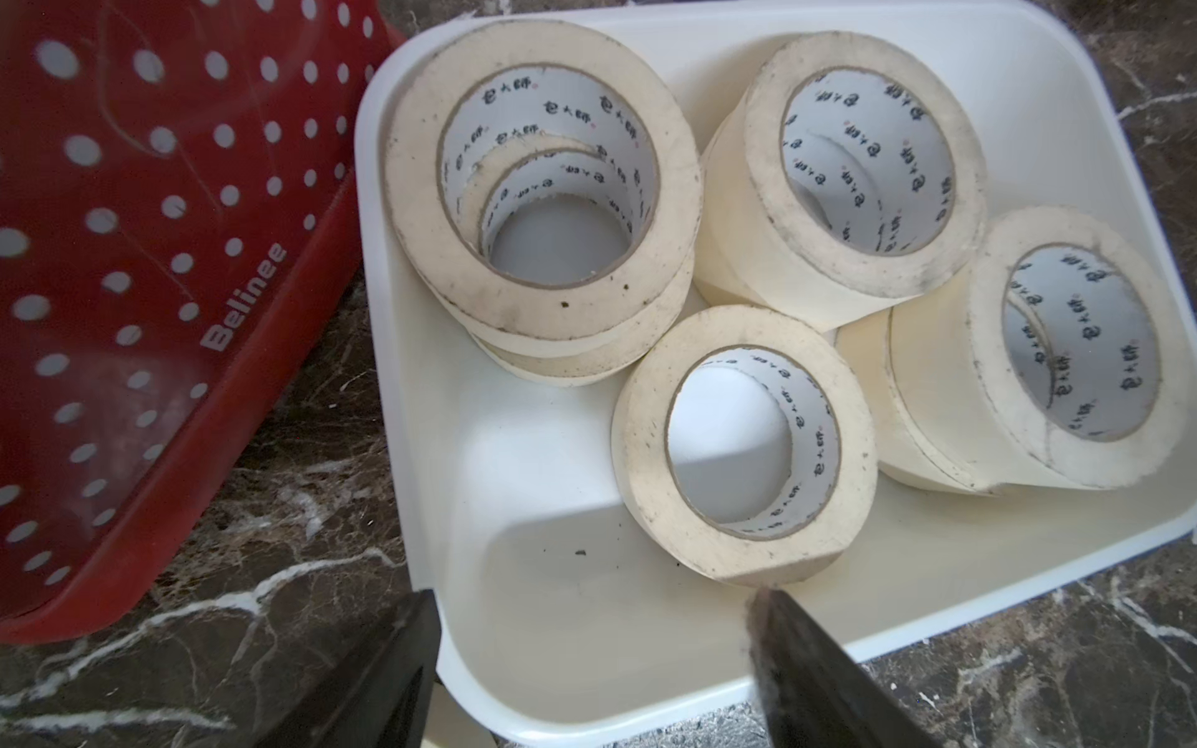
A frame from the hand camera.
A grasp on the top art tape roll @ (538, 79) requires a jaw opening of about 11 cm.
